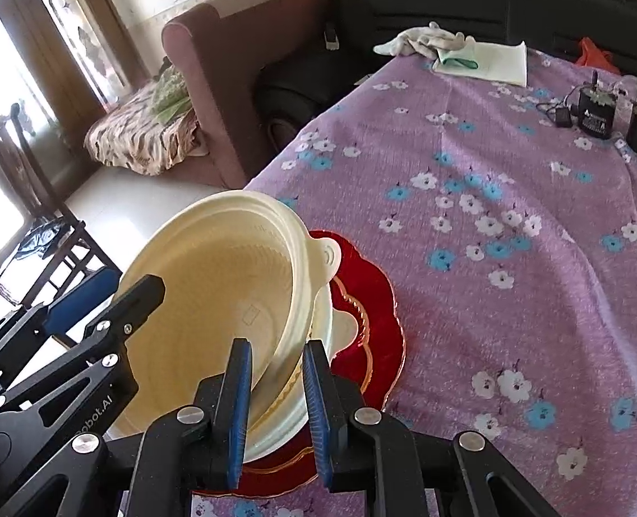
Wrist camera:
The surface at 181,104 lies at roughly 162 cm from the camera.
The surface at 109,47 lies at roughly 225 cm from the camera.
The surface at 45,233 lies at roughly 105 cm from the camera.
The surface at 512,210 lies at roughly 29 cm from the camera.
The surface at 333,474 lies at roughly 7 cm from the camera.
